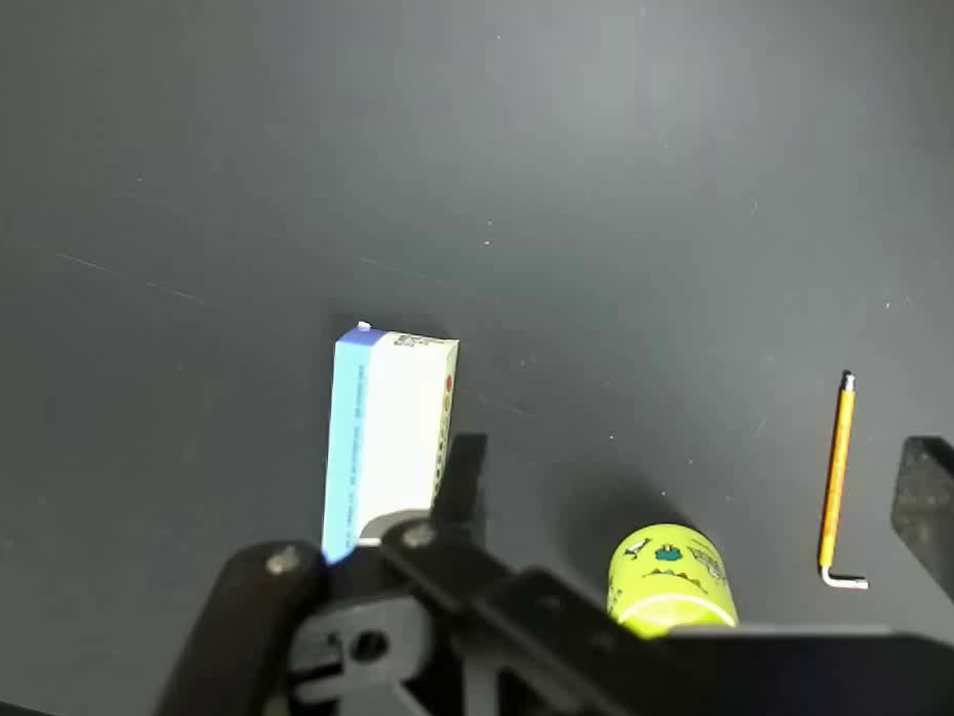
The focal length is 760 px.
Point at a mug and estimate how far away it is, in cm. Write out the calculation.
Pixel: (667, 567)
Endpoints: (608, 587), (726, 571)
Size in pixels = √((726 - 608)² + (587 - 571)²) = 119 px
Actual size ≈ 7.9 cm
Depth = focal length · actual size / size in pixels = 760 · 7.9 / 119 = 50.5 cm
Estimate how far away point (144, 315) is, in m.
0.536
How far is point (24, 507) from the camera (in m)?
0.590
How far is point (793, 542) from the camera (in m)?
0.547
